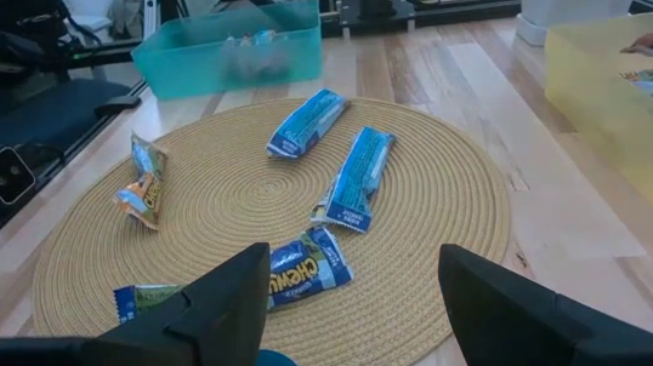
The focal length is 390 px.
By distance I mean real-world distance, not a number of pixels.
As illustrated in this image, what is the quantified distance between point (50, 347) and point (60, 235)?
353 millimetres

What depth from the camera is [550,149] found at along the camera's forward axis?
33.9 cm

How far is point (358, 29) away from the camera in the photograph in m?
0.68

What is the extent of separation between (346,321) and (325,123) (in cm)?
21.8

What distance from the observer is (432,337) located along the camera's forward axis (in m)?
0.20

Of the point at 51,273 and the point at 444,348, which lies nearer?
the point at 444,348

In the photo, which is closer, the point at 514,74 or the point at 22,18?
the point at 514,74

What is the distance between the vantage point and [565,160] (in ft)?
1.06

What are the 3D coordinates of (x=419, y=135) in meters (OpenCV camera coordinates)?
(0.087, -0.045, 0.373)

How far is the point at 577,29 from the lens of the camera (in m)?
0.39

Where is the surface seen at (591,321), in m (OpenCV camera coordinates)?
(0.044, 0.023, 0.065)

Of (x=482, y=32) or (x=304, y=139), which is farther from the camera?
(x=482, y=32)

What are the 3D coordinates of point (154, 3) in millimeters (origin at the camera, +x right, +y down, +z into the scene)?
(-288, -302, 658)

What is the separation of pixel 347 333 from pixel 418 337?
36mm

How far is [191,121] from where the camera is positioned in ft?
1.60

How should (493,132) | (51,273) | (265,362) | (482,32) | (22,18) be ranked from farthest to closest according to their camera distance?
1. (22,18)
2. (482,32)
3. (493,132)
4. (51,273)
5. (265,362)

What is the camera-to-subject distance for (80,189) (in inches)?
15.41

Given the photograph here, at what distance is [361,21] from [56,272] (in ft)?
1.91

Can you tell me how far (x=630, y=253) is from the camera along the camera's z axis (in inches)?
9.19

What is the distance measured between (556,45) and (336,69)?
278 mm

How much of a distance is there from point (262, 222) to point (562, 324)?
0.25m

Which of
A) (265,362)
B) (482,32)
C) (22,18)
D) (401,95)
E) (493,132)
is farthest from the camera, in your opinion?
(22,18)

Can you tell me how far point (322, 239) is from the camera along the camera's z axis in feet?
0.80
